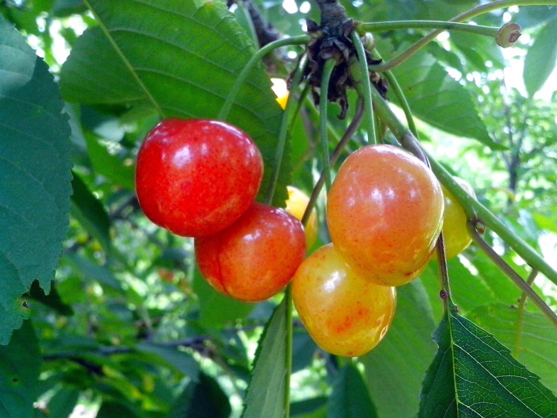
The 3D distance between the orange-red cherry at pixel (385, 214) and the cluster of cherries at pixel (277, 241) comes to 2.7 cm.
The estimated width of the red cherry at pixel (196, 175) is 2.2 cm.
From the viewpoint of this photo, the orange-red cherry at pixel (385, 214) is 12.5 cm away.
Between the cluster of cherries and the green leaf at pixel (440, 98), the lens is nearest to the cluster of cherries.
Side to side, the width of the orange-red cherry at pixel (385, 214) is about 1.8 cm.
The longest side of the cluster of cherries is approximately 5.7 cm.
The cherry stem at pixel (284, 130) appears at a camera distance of 15.7 cm.
